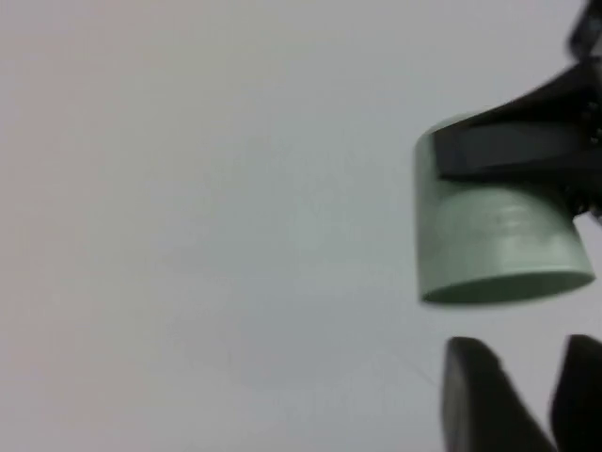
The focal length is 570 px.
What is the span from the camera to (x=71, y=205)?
52.2 cm

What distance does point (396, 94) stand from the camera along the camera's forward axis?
62.2 centimetres

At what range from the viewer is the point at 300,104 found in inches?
23.23

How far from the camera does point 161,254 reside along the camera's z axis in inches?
21.74

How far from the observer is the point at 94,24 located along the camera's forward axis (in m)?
0.527

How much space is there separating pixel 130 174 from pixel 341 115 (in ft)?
0.736

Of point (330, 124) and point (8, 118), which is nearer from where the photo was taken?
point (8, 118)

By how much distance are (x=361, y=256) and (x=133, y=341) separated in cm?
25.4

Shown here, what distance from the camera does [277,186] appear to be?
590mm

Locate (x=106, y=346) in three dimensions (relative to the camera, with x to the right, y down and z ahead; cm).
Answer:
(-18.0, 10.5, 52.9)

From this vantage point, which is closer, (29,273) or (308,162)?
(29,273)

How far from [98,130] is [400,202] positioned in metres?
0.322

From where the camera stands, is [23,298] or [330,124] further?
[330,124]

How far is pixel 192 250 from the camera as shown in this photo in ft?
1.848

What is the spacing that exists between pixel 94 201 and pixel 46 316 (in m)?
0.110

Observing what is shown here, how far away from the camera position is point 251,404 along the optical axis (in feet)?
1.912

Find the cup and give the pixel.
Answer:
[494,249]

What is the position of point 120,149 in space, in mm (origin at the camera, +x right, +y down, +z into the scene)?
(-170, -77, 536)
